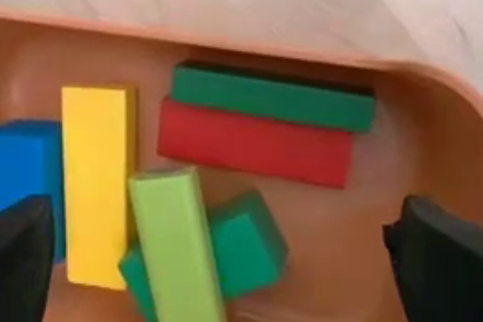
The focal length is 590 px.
[INFO] estimated width of the long red block at [214, 138]: 2 centimetres.
[INFO] object length the long red block at [214, 138]: 7 centimetres.
[INFO] sensor-to-blue block at [19, 143] distance: 24 centimetres.
